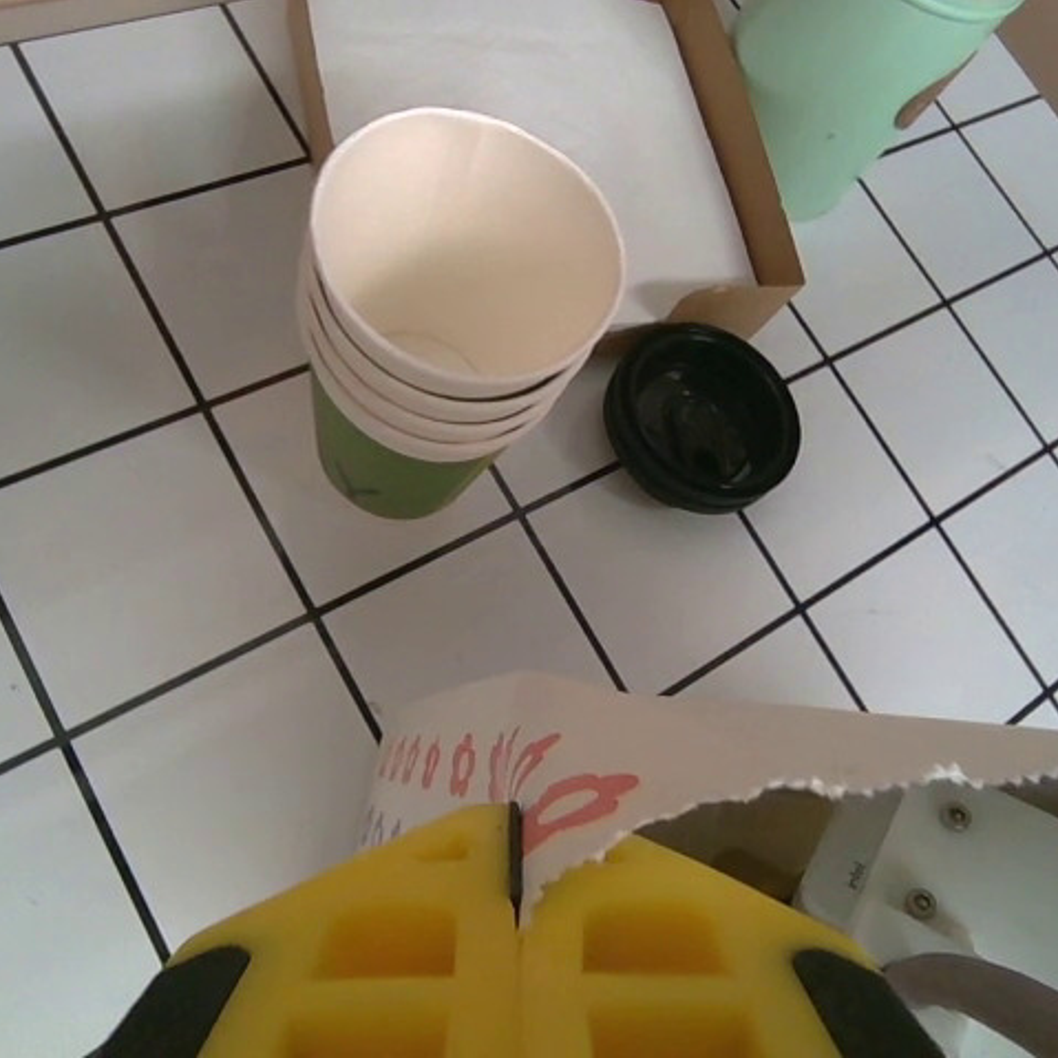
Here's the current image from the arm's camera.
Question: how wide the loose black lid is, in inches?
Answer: 3.5

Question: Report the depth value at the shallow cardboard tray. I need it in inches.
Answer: 17.7

